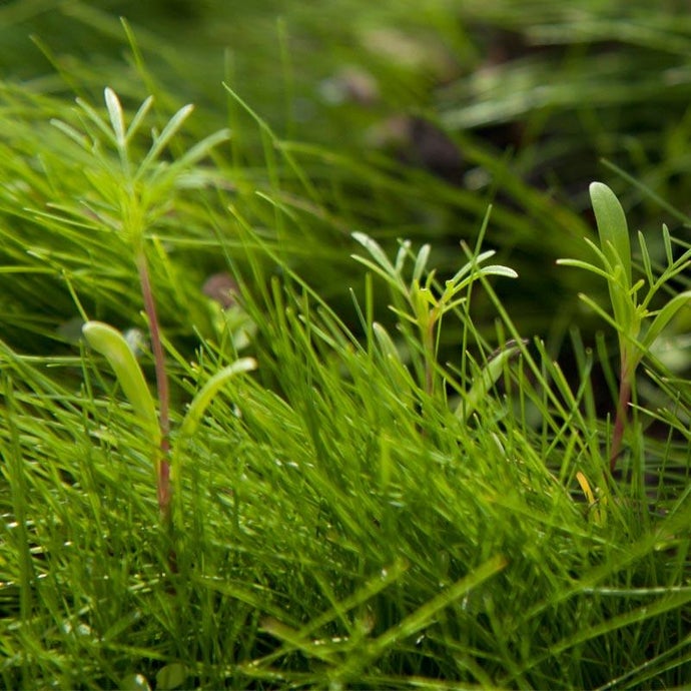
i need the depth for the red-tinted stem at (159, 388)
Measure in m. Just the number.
0.205

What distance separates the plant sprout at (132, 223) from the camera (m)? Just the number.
0.208

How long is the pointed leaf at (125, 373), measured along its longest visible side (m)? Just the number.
0.016

